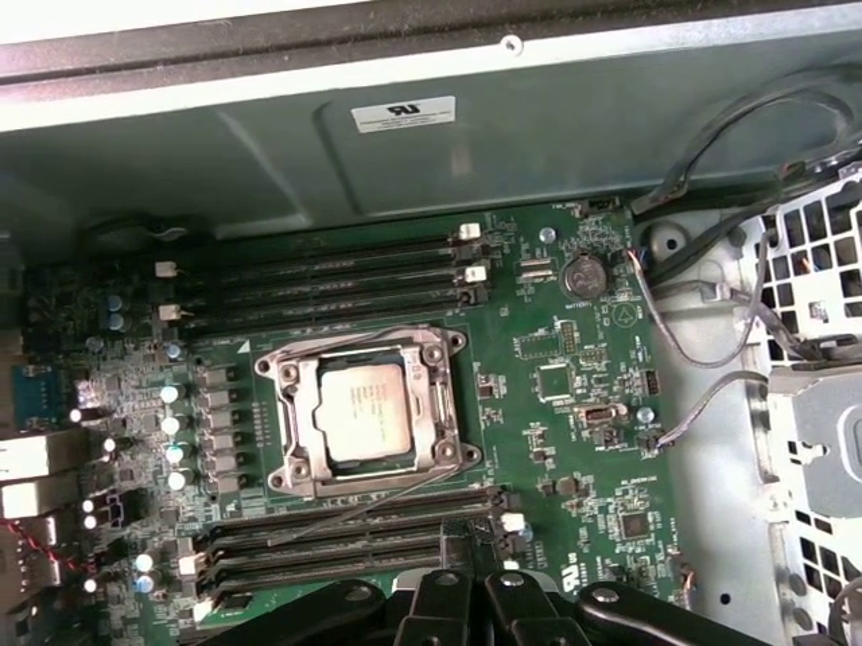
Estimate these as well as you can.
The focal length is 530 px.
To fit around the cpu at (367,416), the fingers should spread 45mm.
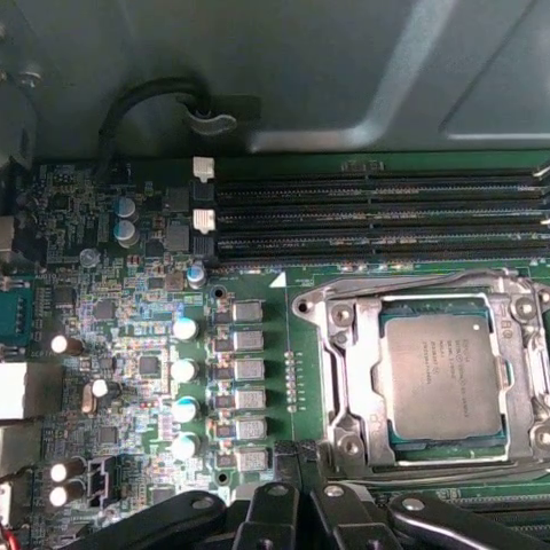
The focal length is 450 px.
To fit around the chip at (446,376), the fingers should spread 43mm.
